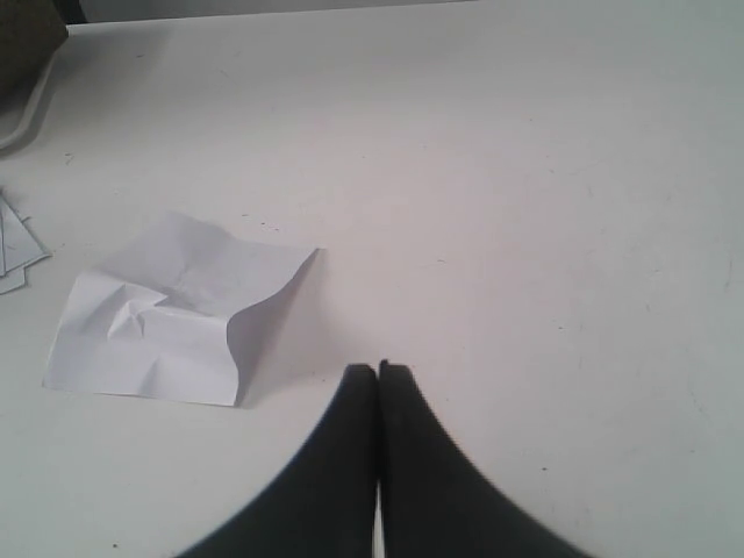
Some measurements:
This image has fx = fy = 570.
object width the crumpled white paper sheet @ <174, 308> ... 108 mm
